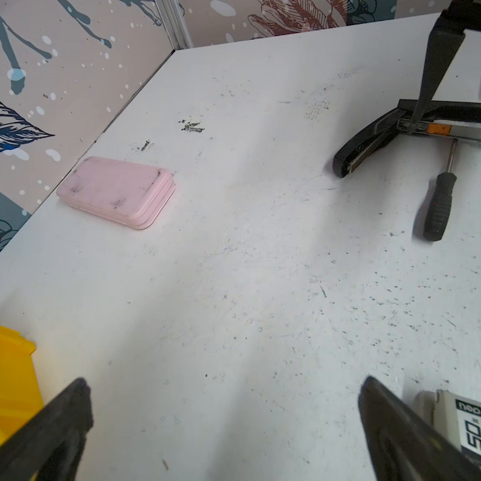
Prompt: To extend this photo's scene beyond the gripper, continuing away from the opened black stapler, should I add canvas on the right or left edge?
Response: left

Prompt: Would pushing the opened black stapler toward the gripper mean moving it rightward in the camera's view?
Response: no

